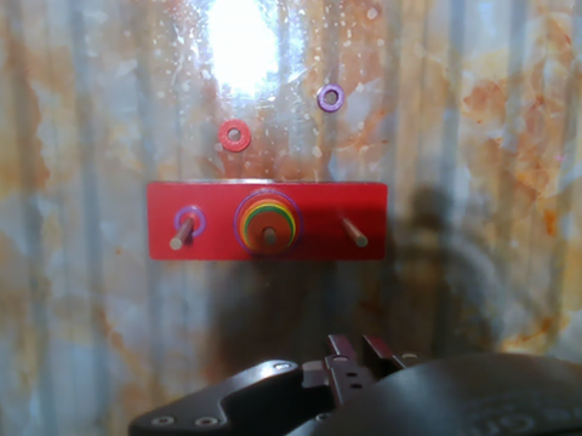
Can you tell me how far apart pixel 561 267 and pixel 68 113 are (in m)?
0.395

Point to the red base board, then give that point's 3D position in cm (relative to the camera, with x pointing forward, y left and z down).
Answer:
[220,199], at (40.8, 5.3, -1.4)

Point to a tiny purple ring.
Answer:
(329,98)

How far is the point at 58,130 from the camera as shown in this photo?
399 millimetres

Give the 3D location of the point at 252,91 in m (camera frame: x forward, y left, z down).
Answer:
(0.403, 0.028, -0.093)

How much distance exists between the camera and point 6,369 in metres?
0.430

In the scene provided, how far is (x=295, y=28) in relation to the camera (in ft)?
1.299

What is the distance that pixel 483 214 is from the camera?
1.413 ft

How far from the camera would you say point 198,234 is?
0.409m

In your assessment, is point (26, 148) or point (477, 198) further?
point (477, 198)

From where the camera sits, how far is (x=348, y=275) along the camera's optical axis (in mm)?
433

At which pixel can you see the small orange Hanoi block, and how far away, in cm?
(266, 233), 36.2 cm

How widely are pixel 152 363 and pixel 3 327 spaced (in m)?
0.120

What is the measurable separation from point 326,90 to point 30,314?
0.286m

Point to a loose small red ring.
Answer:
(235, 137)

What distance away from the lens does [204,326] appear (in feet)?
1.421

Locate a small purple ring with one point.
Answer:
(188,221)

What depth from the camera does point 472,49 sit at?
1.333 feet

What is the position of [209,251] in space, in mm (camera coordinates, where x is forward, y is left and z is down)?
(412, 62, 25)

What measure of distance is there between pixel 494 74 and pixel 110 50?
27.9cm

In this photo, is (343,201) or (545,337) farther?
(545,337)
